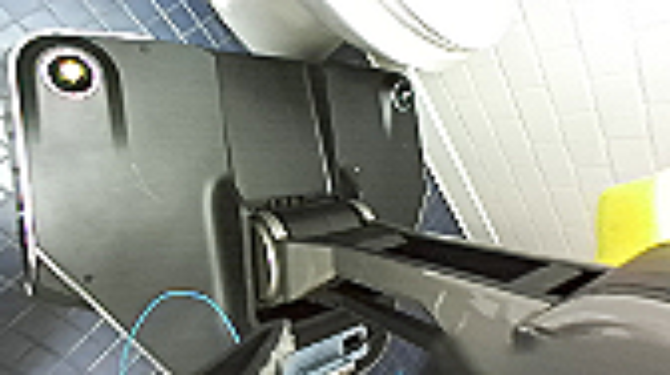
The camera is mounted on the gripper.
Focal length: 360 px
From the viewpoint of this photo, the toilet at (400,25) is 0.491 m away.
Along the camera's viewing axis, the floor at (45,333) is 0.618 m out.
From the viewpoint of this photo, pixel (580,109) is 0.770 m away.
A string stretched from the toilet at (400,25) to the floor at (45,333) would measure 0.767 m.
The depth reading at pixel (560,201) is 0.984 m.
